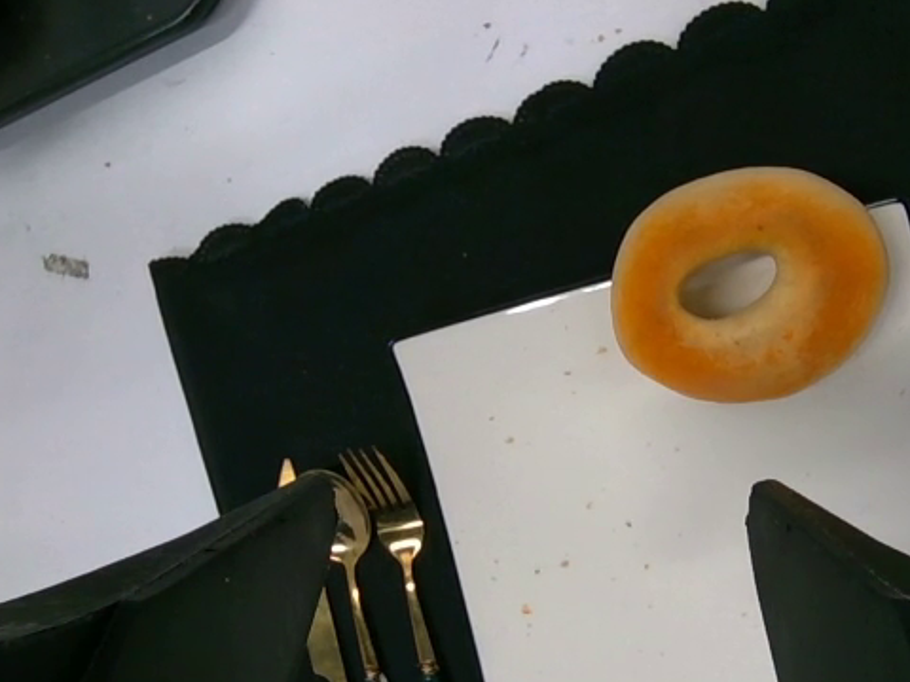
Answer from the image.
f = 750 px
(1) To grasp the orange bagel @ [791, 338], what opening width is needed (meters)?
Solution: About 0.093 meters
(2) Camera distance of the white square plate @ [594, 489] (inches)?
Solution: About 12.4 inches
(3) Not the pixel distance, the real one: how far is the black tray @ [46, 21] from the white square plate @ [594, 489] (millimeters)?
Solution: About 378 millimeters
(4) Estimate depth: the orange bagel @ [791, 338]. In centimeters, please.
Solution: About 25.5 centimeters
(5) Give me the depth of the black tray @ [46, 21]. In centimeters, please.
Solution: About 38.7 centimeters
